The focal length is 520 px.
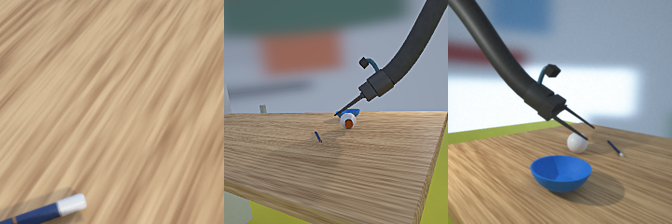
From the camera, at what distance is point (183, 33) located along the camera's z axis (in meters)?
0.378

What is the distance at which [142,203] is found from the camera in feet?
0.850

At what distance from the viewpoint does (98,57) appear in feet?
1.194

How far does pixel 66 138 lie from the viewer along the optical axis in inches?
11.87

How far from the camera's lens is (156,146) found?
290 mm

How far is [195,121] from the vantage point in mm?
303

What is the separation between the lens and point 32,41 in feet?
1.275
